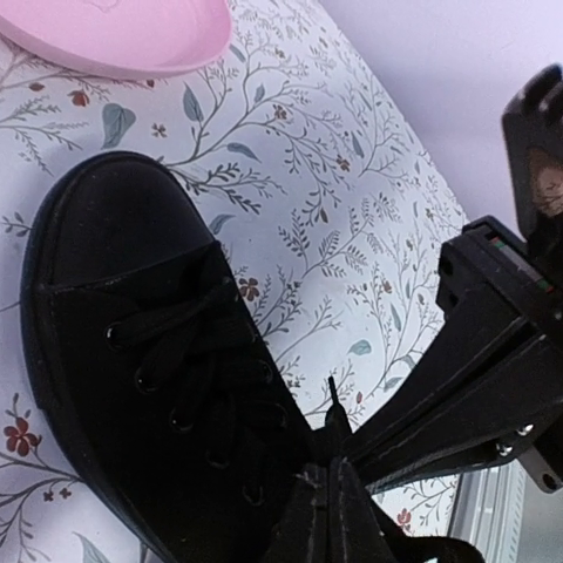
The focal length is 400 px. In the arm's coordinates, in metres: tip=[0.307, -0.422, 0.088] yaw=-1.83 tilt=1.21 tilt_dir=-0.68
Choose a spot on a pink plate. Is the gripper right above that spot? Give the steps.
Pink plate: pixel (126, 40)
Going straight down, the gripper lands at: (253, 481)
Gap right in the image ≈ -0.101 m
Gap up in the image ≈ 0.217 m
Image right, in the arm's axes = (cos(yaw), sin(yaw)) = (cos(-1.83), sin(-1.83)) = (-0.256, -0.967)
Image up, in the arm's axes = (-sin(yaw), cos(yaw)) = (0.967, -0.256)
Move = gap right * image right + gap up * image up = -0.101 * (-0.256, -0.967) + 0.217 * (0.967, -0.256) = (0.236, 0.042) m
New position = tip + move = (0.307, -0.422) + (0.236, 0.042) = (0.543, -0.380) m
Length of the move = sqrt(0.236^2 + 0.042^2) = 0.240 m
Lined up (within 0.02 m)? 0.240 >= 0.02, so no
